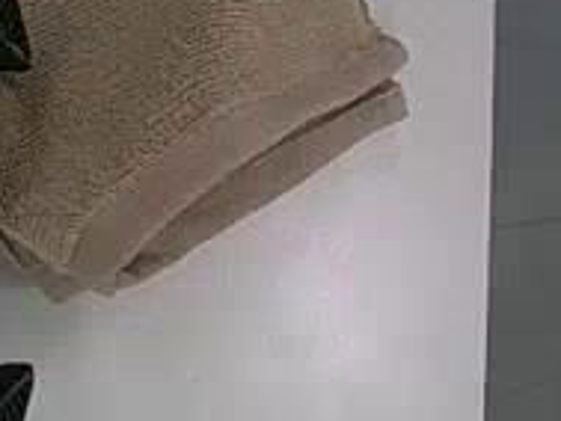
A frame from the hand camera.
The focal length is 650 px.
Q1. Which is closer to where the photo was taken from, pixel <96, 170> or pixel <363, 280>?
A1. pixel <96, 170>

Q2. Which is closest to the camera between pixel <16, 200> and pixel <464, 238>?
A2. pixel <16, 200>

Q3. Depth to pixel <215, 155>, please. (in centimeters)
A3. 20.7

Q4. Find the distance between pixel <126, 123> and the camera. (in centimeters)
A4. 19.6

